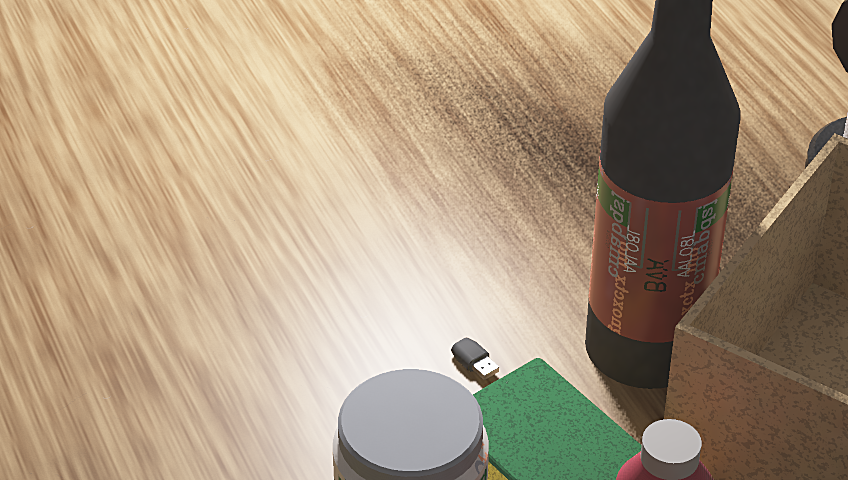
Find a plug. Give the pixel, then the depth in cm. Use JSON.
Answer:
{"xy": [474, 358], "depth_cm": 117.5}

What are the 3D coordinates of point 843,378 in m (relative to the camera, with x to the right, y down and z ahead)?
(0.255, 0.084, 1.173)

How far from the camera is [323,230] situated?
4.190ft

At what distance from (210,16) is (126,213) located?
0.748 ft

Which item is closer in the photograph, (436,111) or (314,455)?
(314,455)

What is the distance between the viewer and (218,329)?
1.208 m

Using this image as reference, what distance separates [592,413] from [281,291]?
236 millimetres

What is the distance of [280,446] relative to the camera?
1136 millimetres

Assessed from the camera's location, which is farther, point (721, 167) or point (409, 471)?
point (721, 167)

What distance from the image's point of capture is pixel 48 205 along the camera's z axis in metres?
1.296

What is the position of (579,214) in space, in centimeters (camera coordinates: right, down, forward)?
(10.4, -1.7, 128.9)

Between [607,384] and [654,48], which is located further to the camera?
[607,384]

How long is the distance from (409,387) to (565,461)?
0.125 m

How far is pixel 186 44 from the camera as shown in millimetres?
1430

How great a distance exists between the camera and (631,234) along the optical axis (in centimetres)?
109.3

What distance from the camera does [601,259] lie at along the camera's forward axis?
1.128 metres

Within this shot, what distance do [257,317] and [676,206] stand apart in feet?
0.961

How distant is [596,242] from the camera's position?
1.130 m
